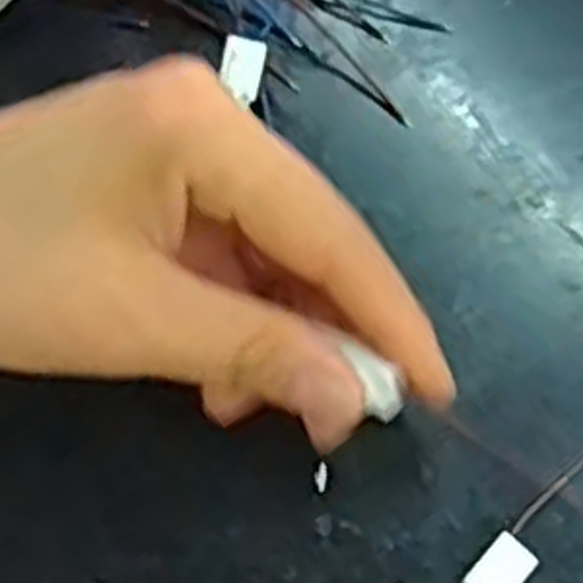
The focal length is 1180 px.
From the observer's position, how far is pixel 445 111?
0.313m

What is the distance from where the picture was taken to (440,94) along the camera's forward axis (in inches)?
12.37

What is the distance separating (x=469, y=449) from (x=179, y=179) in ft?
0.346

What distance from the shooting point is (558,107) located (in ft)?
1.018

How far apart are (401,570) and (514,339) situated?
0.063 metres

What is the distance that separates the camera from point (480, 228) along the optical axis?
0.997ft

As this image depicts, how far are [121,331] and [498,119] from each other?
0.127m

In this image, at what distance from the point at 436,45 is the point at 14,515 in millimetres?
163

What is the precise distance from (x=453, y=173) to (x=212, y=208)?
0.312ft

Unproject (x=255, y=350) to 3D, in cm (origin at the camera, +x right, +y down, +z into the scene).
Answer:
(-0.7, 1.2, 24.3)

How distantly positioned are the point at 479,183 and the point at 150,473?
111mm

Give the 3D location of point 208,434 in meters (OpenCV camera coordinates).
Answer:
(-0.020, 0.035, 0.299)

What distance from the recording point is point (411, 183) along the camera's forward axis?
31.0 cm

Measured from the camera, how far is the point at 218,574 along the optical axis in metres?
0.290

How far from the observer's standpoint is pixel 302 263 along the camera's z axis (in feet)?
0.795

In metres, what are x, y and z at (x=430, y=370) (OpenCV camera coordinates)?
(0.030, 0.017, 0.257)

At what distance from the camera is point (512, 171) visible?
1.006ft

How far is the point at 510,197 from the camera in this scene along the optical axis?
30.5 centimetres
